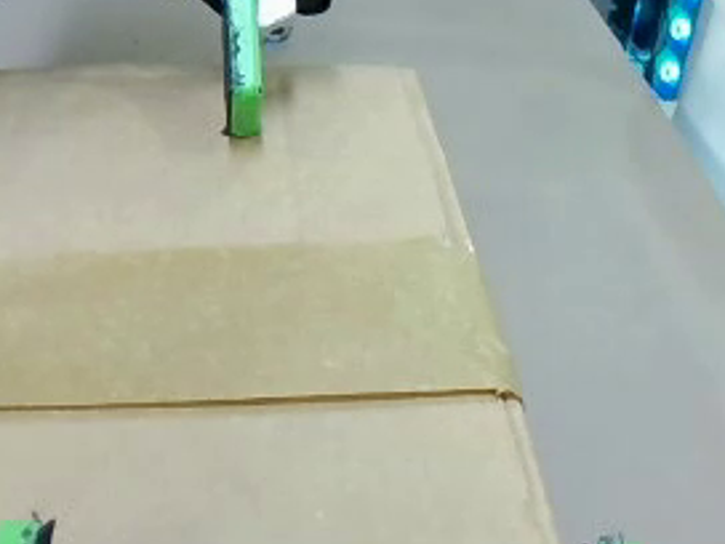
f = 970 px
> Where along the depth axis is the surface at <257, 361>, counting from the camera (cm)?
Around 19.6 centimetres
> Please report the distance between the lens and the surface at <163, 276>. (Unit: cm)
Around 21.4 centimetres
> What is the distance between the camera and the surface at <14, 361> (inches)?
Around 7.4 inches
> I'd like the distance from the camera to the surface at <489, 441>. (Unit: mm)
Around 178 millimetres
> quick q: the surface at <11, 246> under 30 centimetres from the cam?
Yes
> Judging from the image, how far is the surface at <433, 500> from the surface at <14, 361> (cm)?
Around 8.9 centimetres
